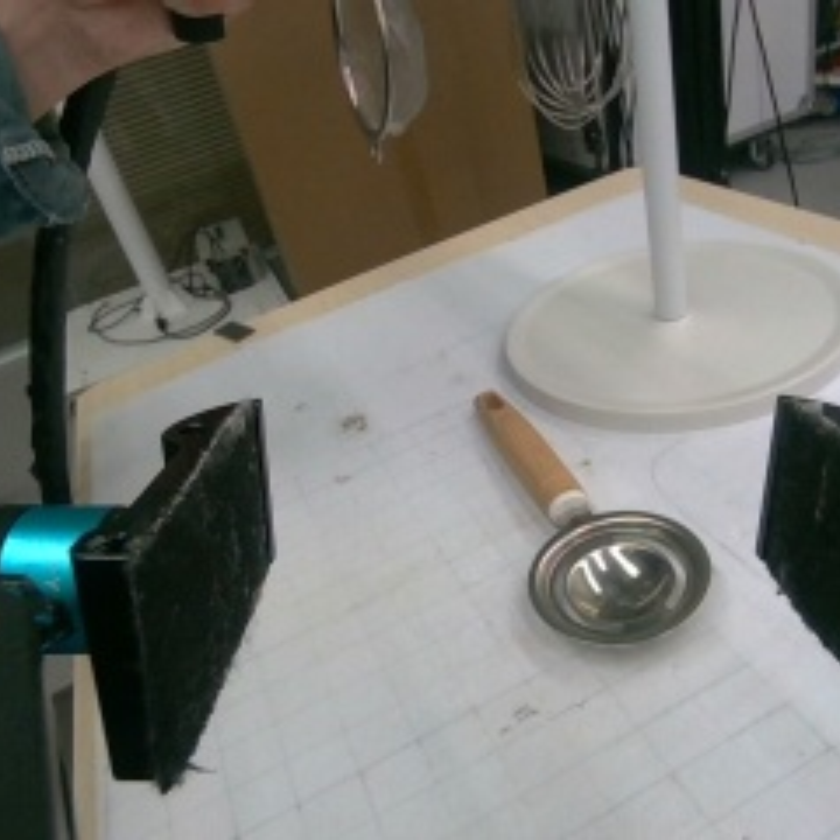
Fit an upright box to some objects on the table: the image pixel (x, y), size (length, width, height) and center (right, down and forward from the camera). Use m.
- metal ladle with wooden handle: [631, 575]; [0.165, 0.068, 0.020]; [0.058, 0.044, 0.352] m

